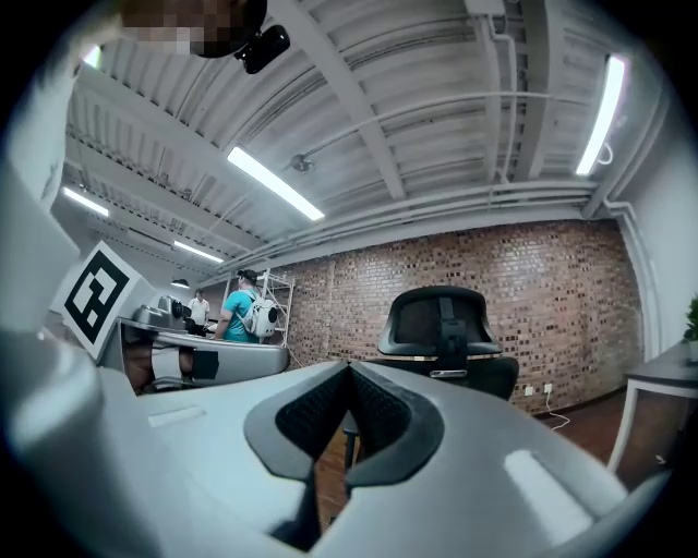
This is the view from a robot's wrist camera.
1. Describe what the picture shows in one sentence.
A fisheye view past a gripper's jaws shows an office with a black chair, a brick wall, long ceiling lights and a couple of people in the background.
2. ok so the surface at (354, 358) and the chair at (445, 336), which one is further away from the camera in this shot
The surface at (354, 358) is farther.
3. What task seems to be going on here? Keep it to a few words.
Unclear, the gripper looks empty
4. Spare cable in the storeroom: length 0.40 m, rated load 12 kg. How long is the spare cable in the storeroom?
The spare cable is 0.40 m long.
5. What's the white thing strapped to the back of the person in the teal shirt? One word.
Backpack
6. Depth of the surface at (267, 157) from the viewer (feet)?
I'd say 5.2 ft.
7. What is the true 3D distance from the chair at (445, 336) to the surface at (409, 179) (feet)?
It comes to 7.1 ft.
